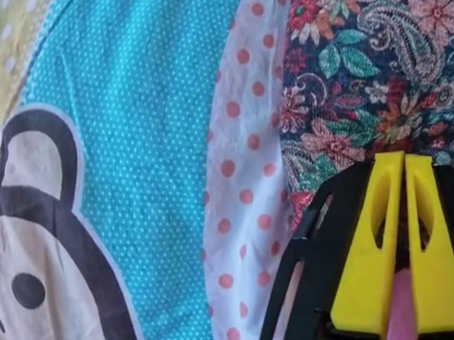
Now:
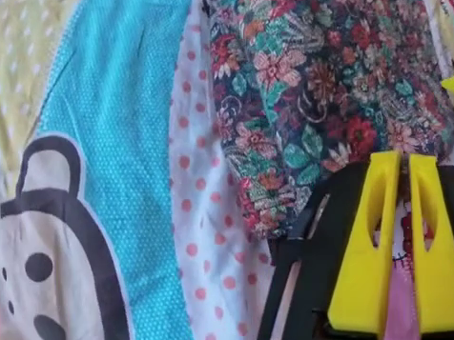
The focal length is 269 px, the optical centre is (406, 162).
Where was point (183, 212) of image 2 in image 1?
[219, 235]
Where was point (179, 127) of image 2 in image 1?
[226, 115]
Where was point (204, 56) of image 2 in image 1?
[276, 11]
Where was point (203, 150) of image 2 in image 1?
[255, 153]
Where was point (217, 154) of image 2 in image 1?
[274, 160]
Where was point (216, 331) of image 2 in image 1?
out of view
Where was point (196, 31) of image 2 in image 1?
out of view
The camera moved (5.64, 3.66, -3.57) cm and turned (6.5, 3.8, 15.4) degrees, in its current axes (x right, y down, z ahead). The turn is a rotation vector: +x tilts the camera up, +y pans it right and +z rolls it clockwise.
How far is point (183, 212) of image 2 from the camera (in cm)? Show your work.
Match in image 1: (219, 235)
Lens distortion: too large to triangulate
Estimated depth ≈ 12.6 cm
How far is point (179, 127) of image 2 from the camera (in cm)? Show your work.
Match in image 1: (226, 115)
Lens distortion: too large to triangulate
Estimated depth ≈ 13.7 cm
